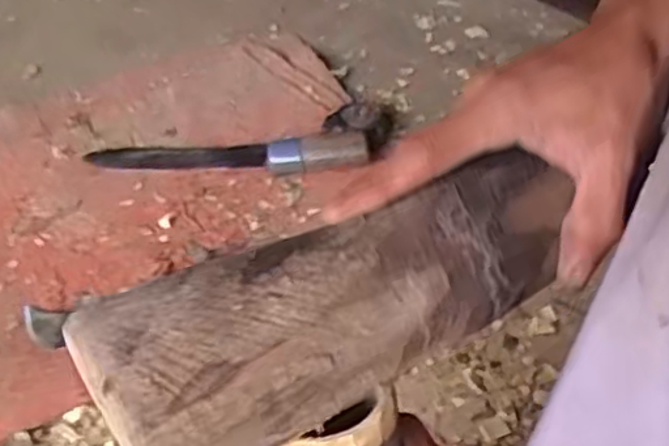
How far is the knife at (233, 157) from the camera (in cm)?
87.2
